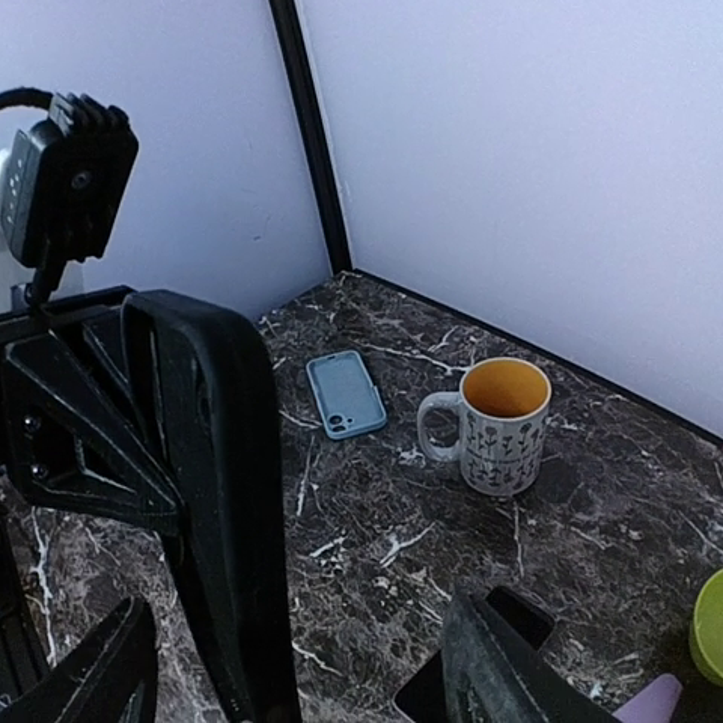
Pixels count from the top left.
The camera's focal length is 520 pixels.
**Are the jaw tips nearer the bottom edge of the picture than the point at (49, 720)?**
no

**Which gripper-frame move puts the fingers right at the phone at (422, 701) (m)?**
0.099 m to the right; 0.309 m down; 0.135 m forward

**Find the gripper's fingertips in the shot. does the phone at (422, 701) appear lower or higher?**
lower

